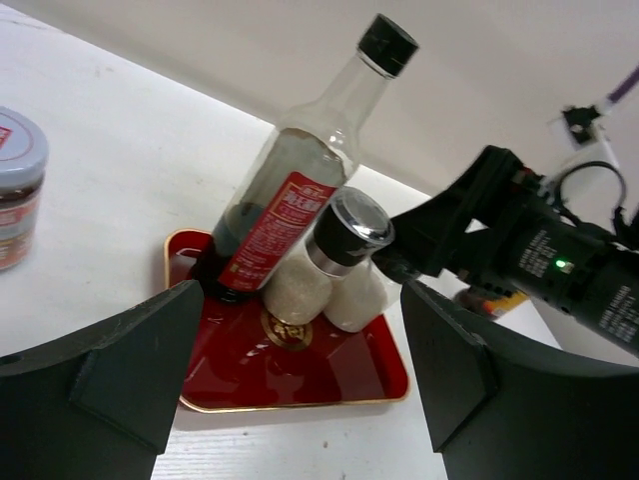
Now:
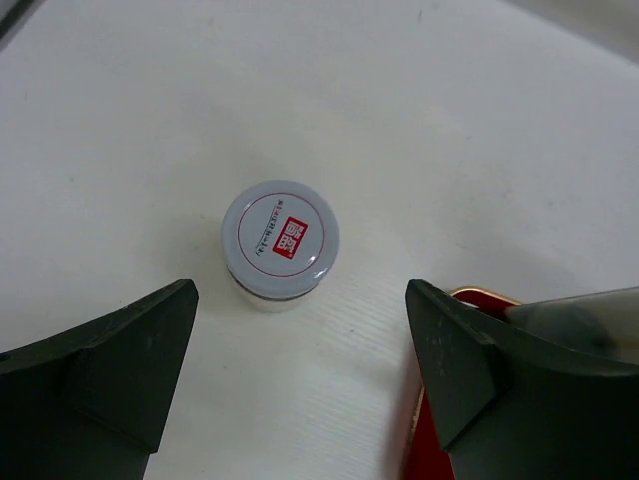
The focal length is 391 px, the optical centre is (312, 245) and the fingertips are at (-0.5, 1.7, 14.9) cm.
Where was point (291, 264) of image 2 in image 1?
[1, 152]
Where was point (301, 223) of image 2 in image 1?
[4, 128]
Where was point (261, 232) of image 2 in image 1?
out of view
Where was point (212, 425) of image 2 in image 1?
out of view
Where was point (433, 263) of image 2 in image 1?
[151, 225]
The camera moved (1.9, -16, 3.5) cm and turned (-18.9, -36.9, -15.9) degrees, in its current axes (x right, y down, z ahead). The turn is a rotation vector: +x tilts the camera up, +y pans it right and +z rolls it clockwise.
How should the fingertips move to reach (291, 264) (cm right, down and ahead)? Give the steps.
Same point in image 1: (1, 152)
Lens distortion: small
With the camera's turn undone = (1, 152) rotated by (18.9, 36.9, 15.9) degrees = (330, -10)
Disparity in y = -10 - 264 = -274 px
Pixels from centre = -10 - 245 = -255 px
Depth = (focal length × move down - pixels from centre × move ahead) / disparity = (391 × (-16) - (-255) × 3.5) / (-274) = (-6256 - (-892.5)) / (-274) = -5363.5 / (-274) = 19.6 cm
Right of the camera = (x - centre x) × depth / focal length = (291 - 312) × 19.6 / 391 = -1.1 cm
Down from the camera = (y - centre y) × depth / focal length = (264 - 245) × 19.6 / 391 = 1.0 cm
From the fingertips = (right, down, depth) - fingertips = (-1.1, 1.0, 19.6) - (-0.5, 1.7, 14.9) = (-0.6, -0.7, 4.7) cm
Between the fingers? no
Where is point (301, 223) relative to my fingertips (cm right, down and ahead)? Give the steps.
Same point in image 1: (4, 128)
Lens distortion: small
With the camera's turn undone = (4, 128) rotated by (18.9, 36.9, 15.9) degrees = (336, -36)
Disparity in y = -36 - 223 = -259 px
Pixels from centre = -36 - 245 = -281 px
Depth = (focal length × move down - pixels from centre × move ahead) / disparity = (391 × (-16) - (-281) × 3.5) / (-259) = (-6256 - (-983.5)) / (-259) = -5272.5 / (-259) = 20.4 cm
Right of the camera = (x - centre x) × depth / focal length = (301 - 312) × 20.4 / 391 = -0.6 cm
Down from the camera = (y - centre y) × depth / focal length = (223 - 245) × 20.4 / 391 = -1.1 cm
From the fingertips = (right, down, depth) - fingertips = (-0.6, -1.1, 20.4) - (-0.5, 1.7, 14.9) = (-0.1, -2.8, 5.5) cm
Between the fingers? no
